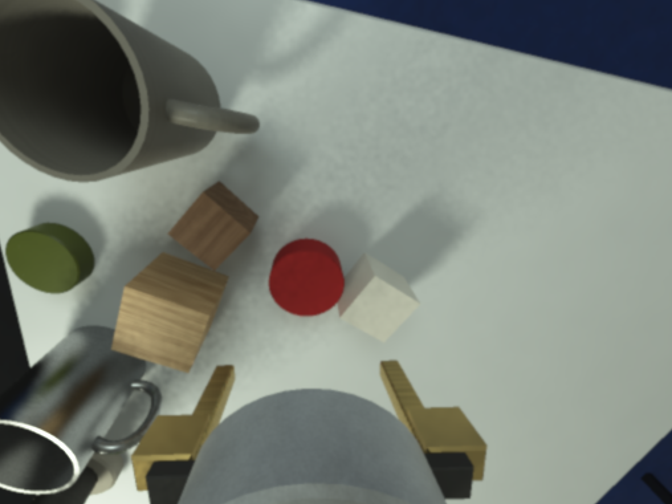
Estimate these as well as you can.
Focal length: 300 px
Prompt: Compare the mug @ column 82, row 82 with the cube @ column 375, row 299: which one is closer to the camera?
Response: mug

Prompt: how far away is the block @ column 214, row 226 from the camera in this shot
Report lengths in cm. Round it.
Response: 20

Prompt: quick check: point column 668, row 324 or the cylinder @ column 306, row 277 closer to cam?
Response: cylinder @ column 306, row 277

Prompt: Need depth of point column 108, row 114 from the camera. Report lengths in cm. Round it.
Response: 18

